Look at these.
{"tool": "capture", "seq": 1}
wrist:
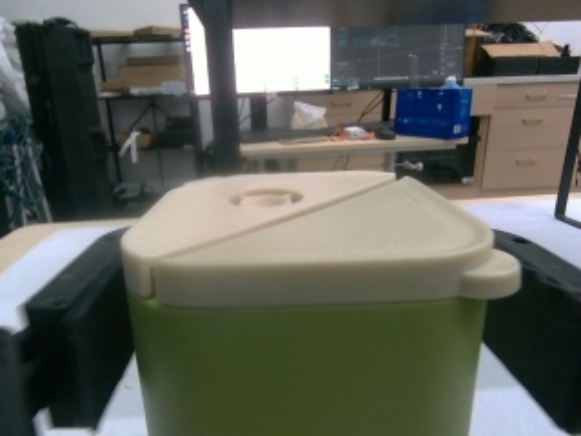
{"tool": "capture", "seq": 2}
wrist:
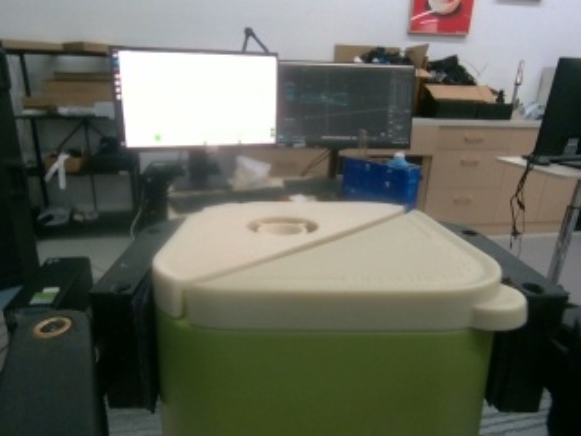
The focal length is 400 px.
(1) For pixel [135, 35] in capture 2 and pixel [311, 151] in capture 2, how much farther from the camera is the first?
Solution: 0.69 m.
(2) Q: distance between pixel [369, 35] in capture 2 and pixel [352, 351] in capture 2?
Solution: 3.15 m.
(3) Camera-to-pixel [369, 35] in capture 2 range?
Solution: 2.86 m.
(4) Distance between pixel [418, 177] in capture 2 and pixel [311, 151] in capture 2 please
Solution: 0.65 m.
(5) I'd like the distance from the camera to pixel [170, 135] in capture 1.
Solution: 2.81 m.
